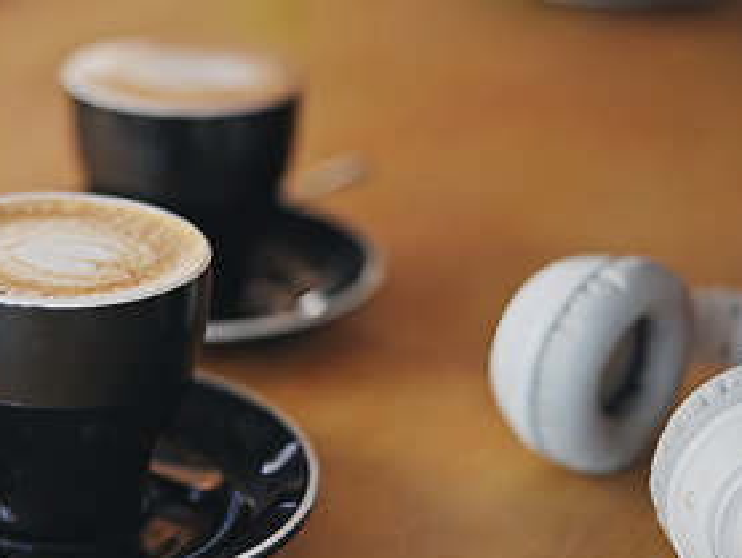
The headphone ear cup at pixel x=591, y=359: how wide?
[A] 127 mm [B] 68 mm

[B] 68 mm

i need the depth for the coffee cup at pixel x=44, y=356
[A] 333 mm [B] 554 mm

[B] 554 mm

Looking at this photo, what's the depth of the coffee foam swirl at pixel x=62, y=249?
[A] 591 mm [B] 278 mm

[A] 591 mm

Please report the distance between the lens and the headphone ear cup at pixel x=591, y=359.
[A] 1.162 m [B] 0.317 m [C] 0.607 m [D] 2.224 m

[C] 0.607 m

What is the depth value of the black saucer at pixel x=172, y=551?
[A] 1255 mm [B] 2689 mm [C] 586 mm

[C] 586 mm

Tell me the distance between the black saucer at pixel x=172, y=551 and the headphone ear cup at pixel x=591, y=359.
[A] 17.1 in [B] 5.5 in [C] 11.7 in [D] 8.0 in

[B] 5.5 in

